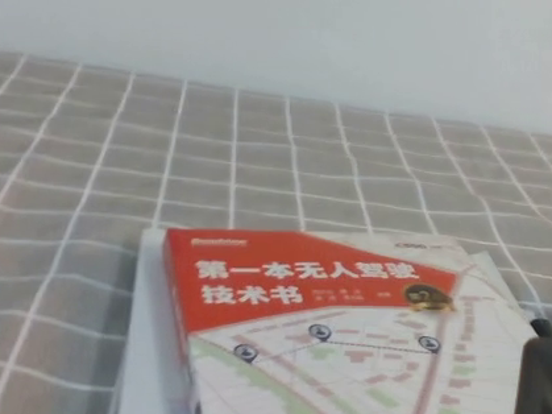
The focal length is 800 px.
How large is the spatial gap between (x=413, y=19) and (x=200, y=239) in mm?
407

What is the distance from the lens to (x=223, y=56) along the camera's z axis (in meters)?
0.768

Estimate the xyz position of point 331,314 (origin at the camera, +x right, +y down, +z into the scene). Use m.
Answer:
(0.027, 0.052, 0.385)

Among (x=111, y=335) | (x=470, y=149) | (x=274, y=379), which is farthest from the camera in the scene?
(x=470, y=149)

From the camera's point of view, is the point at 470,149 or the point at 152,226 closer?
the point at 152,226

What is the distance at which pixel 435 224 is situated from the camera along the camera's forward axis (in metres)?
0.579

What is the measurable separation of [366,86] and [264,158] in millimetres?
195

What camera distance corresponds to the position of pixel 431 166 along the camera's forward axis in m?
0.682

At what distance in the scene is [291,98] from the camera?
785 mm

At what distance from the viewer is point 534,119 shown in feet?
2.654

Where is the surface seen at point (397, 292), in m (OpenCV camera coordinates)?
(0.063, 0.044, 0.412)

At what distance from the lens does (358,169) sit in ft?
2.133

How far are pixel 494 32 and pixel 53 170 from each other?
43.7 centimetres

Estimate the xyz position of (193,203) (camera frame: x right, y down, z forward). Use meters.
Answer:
(-0.057, -0.002, 0.547)

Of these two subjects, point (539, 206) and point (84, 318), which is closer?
point (84, 318)

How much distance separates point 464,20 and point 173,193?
14.03 inches

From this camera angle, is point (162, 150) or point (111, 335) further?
point (162, 150)

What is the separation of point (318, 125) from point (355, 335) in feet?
1.250

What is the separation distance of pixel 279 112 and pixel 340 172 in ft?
0.430

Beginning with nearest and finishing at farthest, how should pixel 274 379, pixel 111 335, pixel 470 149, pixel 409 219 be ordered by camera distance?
pixel 274 379, pixel 111 335, pixel 409 219, pixel 470 149

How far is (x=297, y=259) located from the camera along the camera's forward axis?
42.9cm

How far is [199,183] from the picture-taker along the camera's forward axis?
579 millimetres

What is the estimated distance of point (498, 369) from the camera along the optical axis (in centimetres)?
36.4
